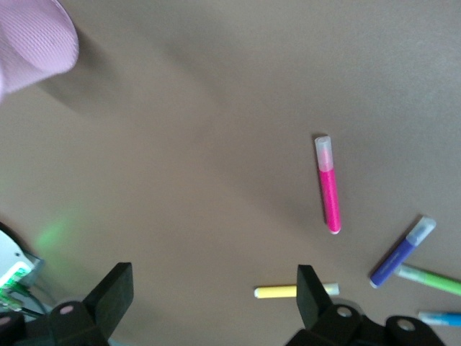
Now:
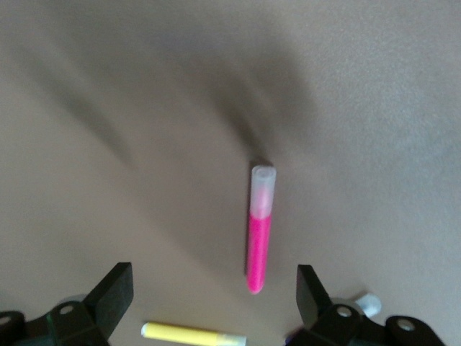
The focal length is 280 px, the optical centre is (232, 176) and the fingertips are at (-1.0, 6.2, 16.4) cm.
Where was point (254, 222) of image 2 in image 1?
[323, 174]
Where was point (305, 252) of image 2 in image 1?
[364, 191]
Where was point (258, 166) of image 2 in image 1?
[318, 137]
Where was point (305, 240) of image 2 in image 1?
[362, 181]
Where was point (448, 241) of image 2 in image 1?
out of view
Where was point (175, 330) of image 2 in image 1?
[279, 289]
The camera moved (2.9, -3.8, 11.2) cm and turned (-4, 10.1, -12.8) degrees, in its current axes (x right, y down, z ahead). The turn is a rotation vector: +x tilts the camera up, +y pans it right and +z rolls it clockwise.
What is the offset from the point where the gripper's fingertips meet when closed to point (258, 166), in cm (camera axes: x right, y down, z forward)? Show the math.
Same point in image 1: (318, 137)
Lens distortion: small
Without the rotation = (318, 137) rotated by (4, -10.1, 12.8) degrees = (276, 133)
Parallax in y = 133 - 166 = -33 px
Pixels from centre = 133 - 176 = -43 px
Depth = (focal length × move down - pixels from centre × move ahead) / parallax = (280 × (-3.8) - (-43) × 11.2) / (-33) = (-1064 - (-481.6)) / (-33) = -582.4 / (-33) = 17.6 cm
Right of the camera = (x - centre x) × depth / focal length = (258 - 232) × 17.6 / 280 = 1.6 cm
Down from the camera = (y - centre y) × depth / focal length = (166 - 176) × 17.6 / 280 = -0.6 cm
Offset = (right, down, depth) - fingertips = (1.6, -0.6, 17.6) - (-1.0, 6.2, 16.4) = (2.6, -6.8, 1.2) cm
Between the fingers? no
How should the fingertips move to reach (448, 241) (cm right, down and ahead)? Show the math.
Same point in image 1: out of view, so can't triangulate
Estimated depth ≈ 19.1 cm
Right of the camera ≈ 14.9 cm
Down from the camera ≈ 4.5 cm
Offset = (right, down, depth) - fingertips = (14.9, 4.5, 19.1) - (-1.0, 6.2, 16.4) = (15.9, -1.7, 2.7) cm
Between the fingers? no
